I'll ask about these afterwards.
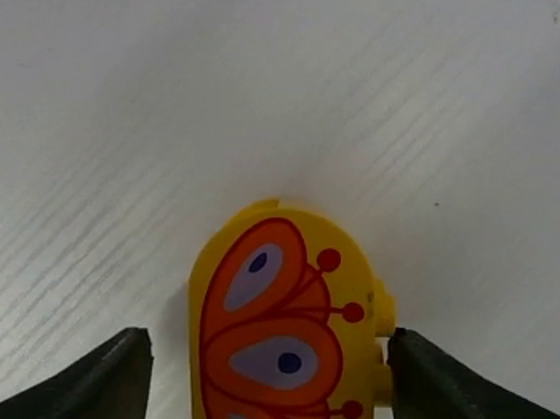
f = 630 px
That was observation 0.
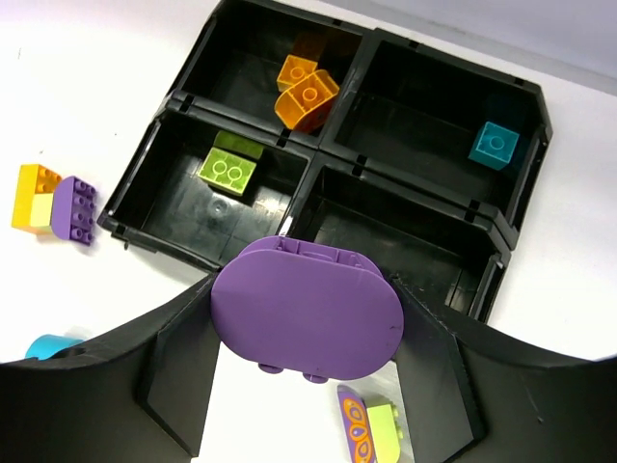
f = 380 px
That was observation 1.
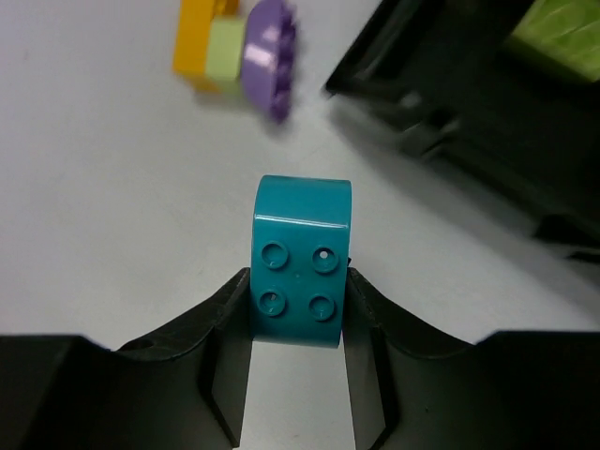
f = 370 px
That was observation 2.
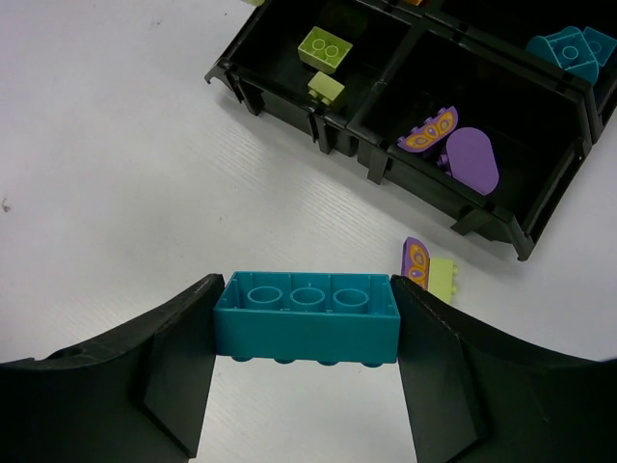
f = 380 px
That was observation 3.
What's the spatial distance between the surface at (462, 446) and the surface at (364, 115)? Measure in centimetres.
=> About 25.9 centimeters.
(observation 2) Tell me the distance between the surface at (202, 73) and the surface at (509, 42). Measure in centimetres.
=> They're about 16.6 centimeters apart.
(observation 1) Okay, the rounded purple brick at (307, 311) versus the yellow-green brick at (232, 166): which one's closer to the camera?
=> The rounded purple brick is nearer the lens.
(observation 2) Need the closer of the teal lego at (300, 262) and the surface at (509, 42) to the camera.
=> Should be the teal lego at (300, 262).
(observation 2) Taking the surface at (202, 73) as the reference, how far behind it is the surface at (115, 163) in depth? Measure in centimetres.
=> The gap is 4.0 centimeters.
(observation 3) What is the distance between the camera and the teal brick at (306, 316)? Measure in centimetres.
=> It's 12.7 centimeters away.
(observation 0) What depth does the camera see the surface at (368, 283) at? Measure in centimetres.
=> It's 12.7 centimeters away.
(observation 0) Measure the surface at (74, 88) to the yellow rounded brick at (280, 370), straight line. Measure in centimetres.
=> Close to 8.6 centimeters.
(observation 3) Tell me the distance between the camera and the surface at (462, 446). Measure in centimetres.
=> The depth is 7.6 centimeters.
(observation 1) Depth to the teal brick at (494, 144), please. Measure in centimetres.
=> It's about 35.2 centimeters away.
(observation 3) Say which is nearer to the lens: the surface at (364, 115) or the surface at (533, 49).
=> The surface at (364, 115) sits closer.
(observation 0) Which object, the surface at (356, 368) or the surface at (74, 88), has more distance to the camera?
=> That's the surface at (74, 88).
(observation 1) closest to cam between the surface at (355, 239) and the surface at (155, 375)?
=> The surface at (155, 375) is in front.
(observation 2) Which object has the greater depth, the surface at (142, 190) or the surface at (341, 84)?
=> Looks like the surface at (142, 190).
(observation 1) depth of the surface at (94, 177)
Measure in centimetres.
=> Around 39.2 centimeters.
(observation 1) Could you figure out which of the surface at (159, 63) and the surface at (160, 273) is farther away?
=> Farther: the surface at (159, 63)
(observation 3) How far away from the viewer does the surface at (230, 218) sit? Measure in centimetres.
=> It's about 38.1 centimeters away.
